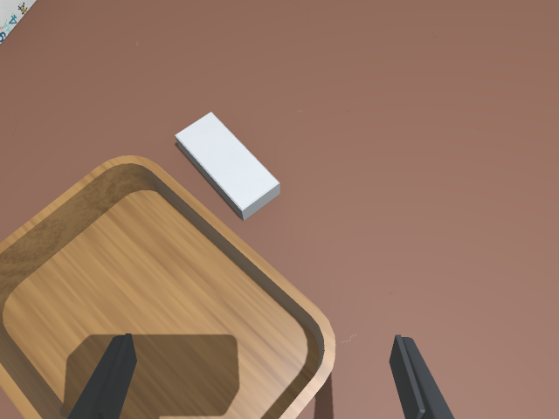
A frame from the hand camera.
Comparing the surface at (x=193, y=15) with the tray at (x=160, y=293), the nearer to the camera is the tray at (x=160, y=293).
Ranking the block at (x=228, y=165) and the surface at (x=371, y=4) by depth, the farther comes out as the surface at (x=371, y=4).
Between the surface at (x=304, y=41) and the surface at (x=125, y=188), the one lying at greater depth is the surface at (x=304, y=41).
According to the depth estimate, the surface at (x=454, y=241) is 24.1 centimetres from the camera.
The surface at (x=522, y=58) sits 29.8 centimetres from the camera.
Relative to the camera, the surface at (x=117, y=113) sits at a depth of 28.1 centimetres.
